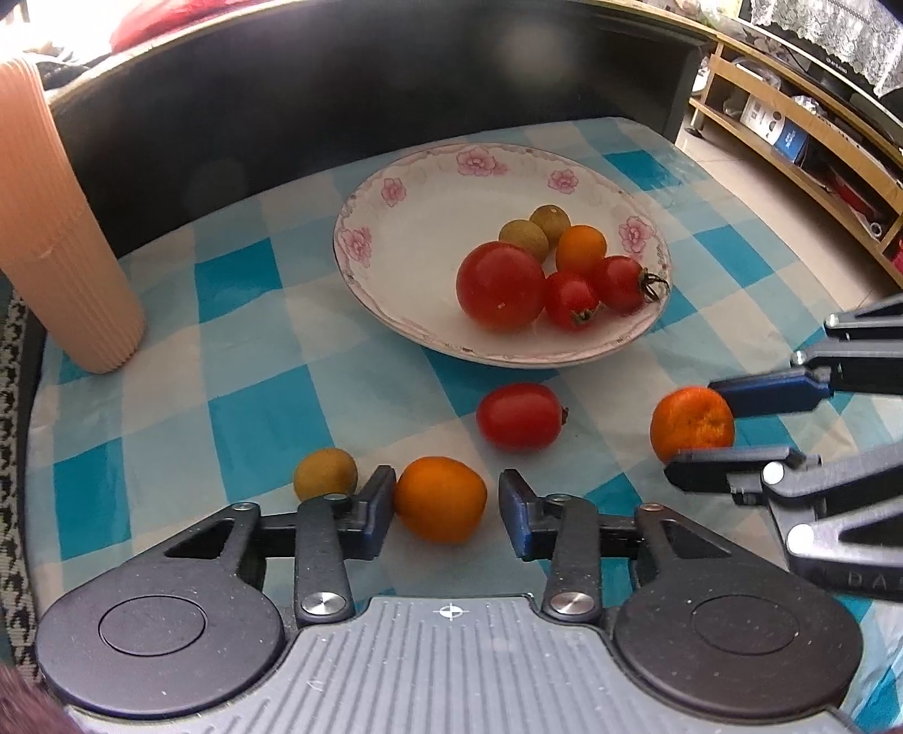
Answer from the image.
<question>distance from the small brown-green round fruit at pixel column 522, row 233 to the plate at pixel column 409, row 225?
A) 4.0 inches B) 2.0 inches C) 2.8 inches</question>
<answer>C</answer>
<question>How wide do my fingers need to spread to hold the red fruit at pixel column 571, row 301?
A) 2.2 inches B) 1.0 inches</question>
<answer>B</answer>
